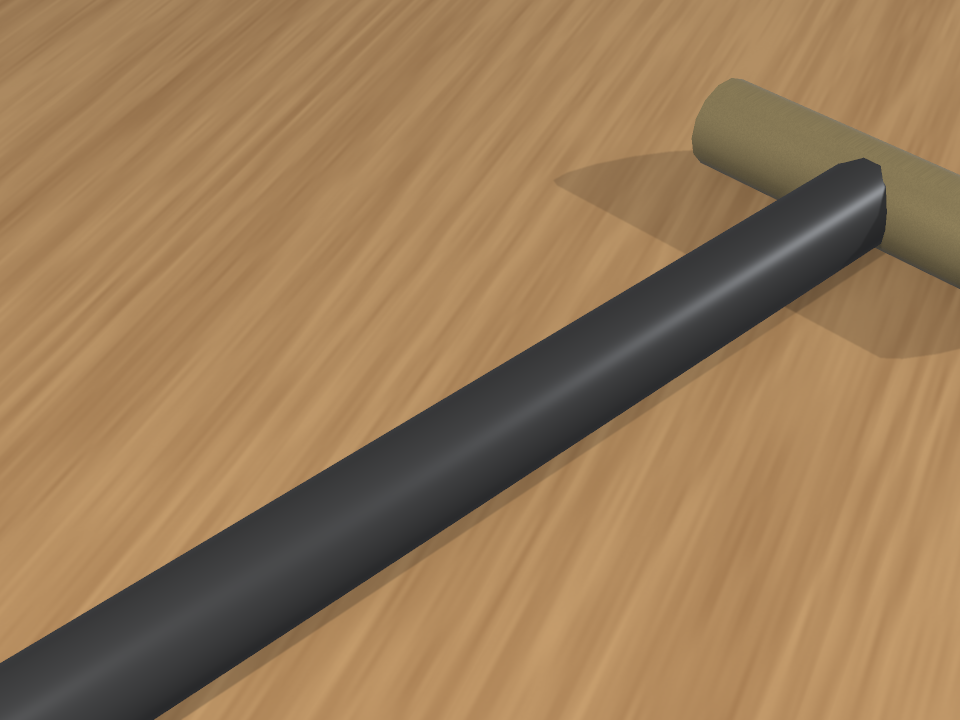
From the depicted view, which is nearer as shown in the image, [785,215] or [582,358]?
[582,358]

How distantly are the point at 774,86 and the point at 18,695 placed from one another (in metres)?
0.325

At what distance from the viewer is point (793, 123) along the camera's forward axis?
0.451 metres

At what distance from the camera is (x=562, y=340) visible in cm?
37.4

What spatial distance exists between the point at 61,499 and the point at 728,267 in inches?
6.61

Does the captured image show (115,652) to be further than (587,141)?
No

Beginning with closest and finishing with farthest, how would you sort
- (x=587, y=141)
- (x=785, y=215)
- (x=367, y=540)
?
(x=367, y=540), (x=785, y=215), (x=587, y=141)

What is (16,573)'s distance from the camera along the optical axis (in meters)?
0.351

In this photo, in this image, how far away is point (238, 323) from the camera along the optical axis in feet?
1.385

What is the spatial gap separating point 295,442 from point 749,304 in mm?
116

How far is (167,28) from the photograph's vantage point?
0.556 meters

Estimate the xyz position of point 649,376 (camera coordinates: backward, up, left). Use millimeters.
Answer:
(-380, -4, -40)

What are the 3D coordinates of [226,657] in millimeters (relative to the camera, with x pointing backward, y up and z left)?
(-315, -58, 49)

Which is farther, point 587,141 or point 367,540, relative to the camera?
point 587,141

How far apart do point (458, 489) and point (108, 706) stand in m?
0.087

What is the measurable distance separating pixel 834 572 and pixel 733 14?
10.59 inches

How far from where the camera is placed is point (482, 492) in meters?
0.352

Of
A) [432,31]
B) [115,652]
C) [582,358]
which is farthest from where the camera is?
[432,31]

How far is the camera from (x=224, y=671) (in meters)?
0.318

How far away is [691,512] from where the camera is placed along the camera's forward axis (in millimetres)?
365

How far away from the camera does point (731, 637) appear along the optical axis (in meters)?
0.335

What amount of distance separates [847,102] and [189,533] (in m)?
0.265

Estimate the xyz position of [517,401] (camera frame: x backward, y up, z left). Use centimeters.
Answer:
(-35.8, -0.9, -0.8)
